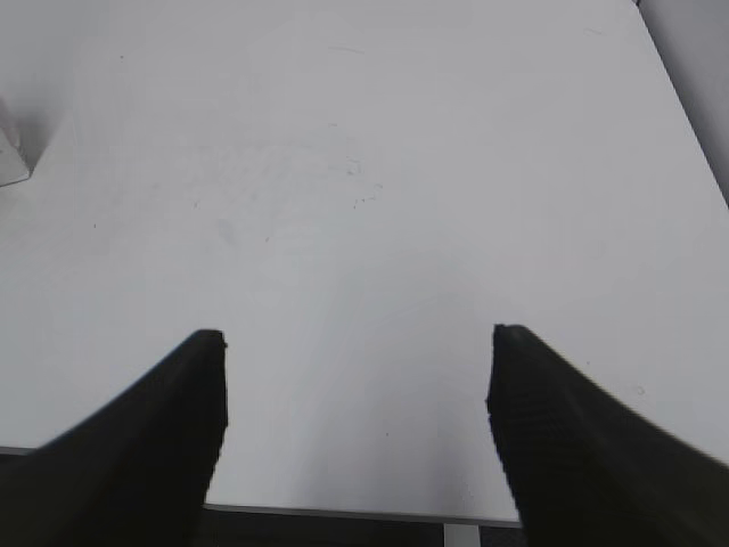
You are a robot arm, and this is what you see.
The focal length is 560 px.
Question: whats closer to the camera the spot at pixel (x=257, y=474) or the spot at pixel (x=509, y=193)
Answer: That's the spot at pixel (x=257, y=474).

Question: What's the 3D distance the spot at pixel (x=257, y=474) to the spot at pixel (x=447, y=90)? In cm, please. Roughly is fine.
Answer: About 39 cm.

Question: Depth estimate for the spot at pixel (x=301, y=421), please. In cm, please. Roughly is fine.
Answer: About 35 cm.

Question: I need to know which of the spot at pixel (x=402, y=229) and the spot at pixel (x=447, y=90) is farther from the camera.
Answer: I think the spot at pixel (x=447, y=90).

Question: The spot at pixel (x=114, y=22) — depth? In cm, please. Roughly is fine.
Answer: Its depth is about 59 cm.

